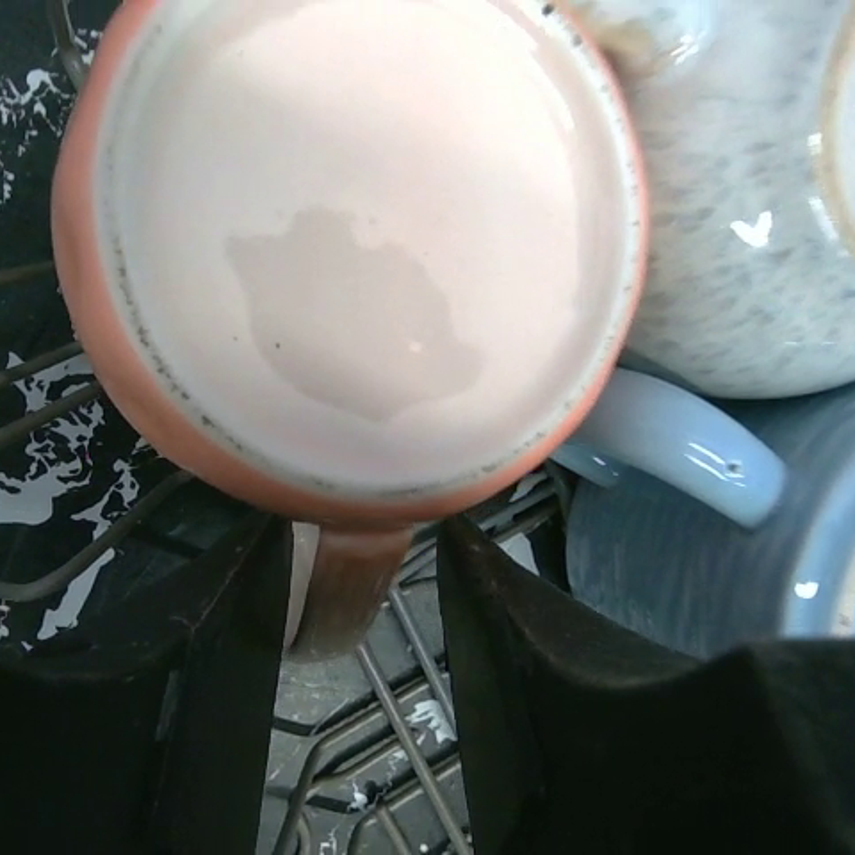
- A cursor meant for the pink mug at (353, 221) was placed on the cup at (852, 547) by mistake. Which direction, as seen in this photo, corrects it: right or left?
= left
- Looking from the camera, where would a wedge on the cup at (852, 547) stop it from drifting sideways into the pink mug at (353, 221), right or left?
= left
- Rotating the picture 90 degrees counterclockwise, which would sit farther left, the cup at (852, 547) or the pink mug at (353, 221)?
= the pink mug
